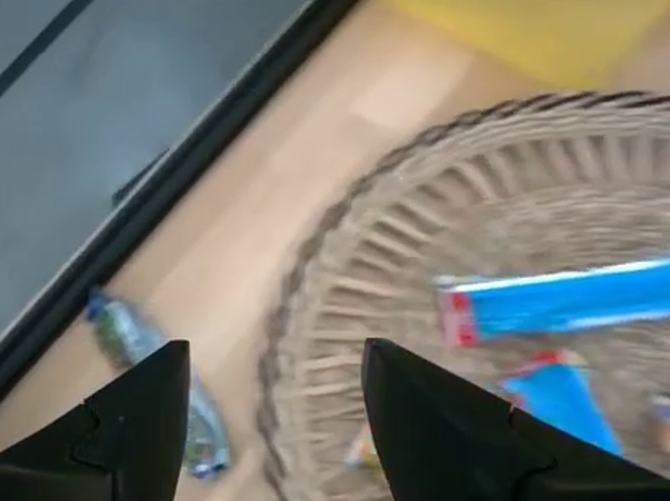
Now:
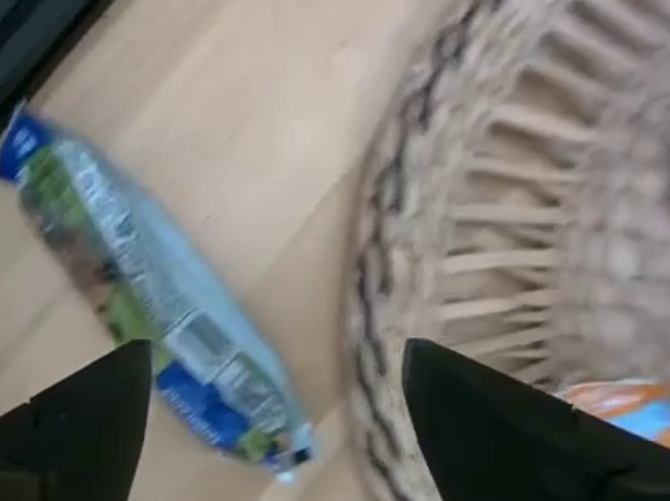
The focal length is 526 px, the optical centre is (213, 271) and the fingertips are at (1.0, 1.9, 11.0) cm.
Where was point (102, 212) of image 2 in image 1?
[128, 335]
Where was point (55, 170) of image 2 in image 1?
[108, 316]
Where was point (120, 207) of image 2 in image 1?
[139, 333]
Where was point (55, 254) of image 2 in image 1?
[105, 356]
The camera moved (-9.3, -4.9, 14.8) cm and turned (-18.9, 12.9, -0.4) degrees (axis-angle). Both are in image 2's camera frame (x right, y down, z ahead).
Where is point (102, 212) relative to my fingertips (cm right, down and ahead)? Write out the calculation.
In image 1: (128, 335)
Lens distortion: small
With the camera's turn undone = (128, 335) rotated by (18.9, -12.9, 0.4) degrees = (-4, 156)
Disparity in x = -4 − 102 = -106 px
Pixels from centre = -4 − 213 = -217 px
Depth = (focal length × move right − pixels from centre × move ahead) ÷ disparity = (526 × (-9.3) − (-217) × 14.8) ÷ (-106) = (-4891.8 − (-3211.6)) ÷ (-106) = -1680.2 ÷ (-106) = 15.9 cm
Right of the camera = (x − centre x) × depth ÷ focal length = (102 − 213) × 15.9 ÷ 526 = -3.4 cm
Down from the camera = (y − centre y) × depth ÷ focal length = (212 − 271) × 15.9 ÷ 526 = -1.8 cm
Offset = (right, down, depth) − fingertips = (-3.4, -1.8, 15.9) − (1.0, 1.9, 11.0) = (-4.4, -3.7, 4.9) cm
Would the fingertips close on that exact spot? no
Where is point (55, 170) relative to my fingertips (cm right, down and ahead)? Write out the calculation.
In image 1: (108, 316)
Lens distortion: small
With the camera's turn undone = (108, 316) rotated by (18.9, -12.9, 0.4) degrees = (-29, 134)
Disparity in x = -29 − 55 = -84 px
Pixels from centre = -29 − 213 = -242 px
Depth = (focal length × move right − pixels from centre × move ahead) ÷ disparity = (526 × (-9.3) − (-242) × 14.8) ÷ (-84) = (-4891.8 − (-3581.6)) ÷ (-84) = -1310.2 ÷ (-84) = 15.6 cm
Right of the camera = (x − centre x) × depth ÷ focal length = (55 − 213) × 15.6 ÷ 526 = -4.7 cm
Down from the camera = (y − centre y) × depth ÷ focal length = (170 − 271) × 15.6 ÷ 526 = -3.0 cm
Offset = (right, down, depth) − fingertips = (-4.7, -3.0, 15.6) − (1.0, 1.9, 11.0) = (-5.7, -4.9, 4.6) cm
Would the fingertips close on that exact spot? no
